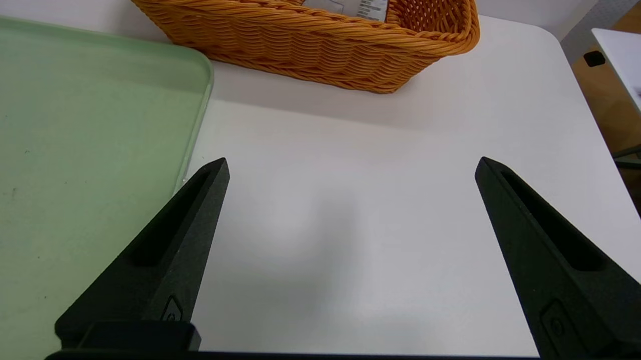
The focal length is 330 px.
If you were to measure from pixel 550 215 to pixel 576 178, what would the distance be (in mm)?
288

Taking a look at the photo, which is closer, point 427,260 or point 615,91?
point 427,260

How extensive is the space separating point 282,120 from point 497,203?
0.21 m

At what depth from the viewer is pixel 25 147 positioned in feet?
0.78

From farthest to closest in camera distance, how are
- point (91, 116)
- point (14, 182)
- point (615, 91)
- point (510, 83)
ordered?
point (615, 91) → point (510, 83) → point (91, 116) → point (14, 182)

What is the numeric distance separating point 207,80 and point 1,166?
16.1 cm

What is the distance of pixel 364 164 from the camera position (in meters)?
0.28

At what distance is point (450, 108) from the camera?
0.34 m

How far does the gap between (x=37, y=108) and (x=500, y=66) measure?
46.2 cm

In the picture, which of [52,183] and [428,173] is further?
[428,173]

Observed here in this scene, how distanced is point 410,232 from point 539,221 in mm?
162

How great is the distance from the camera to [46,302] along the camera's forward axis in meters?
0.19

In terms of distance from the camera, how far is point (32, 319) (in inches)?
7.28

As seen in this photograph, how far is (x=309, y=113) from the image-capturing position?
0.987 ft

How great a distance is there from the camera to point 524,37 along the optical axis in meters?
0.42

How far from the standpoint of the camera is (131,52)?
298mm

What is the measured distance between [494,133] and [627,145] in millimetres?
1746

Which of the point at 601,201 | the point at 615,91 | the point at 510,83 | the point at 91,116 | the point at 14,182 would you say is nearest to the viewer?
the point at 14,182

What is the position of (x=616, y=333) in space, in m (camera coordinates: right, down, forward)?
(0.058, 0.029, 0.064)

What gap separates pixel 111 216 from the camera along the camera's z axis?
222mm

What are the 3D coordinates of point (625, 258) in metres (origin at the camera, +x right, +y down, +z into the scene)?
(0.258, 0.063, 0.276)

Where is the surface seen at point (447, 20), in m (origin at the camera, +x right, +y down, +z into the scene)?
(0.109, -0.144, 0.284)

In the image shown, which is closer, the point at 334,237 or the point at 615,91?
the point at 334,237
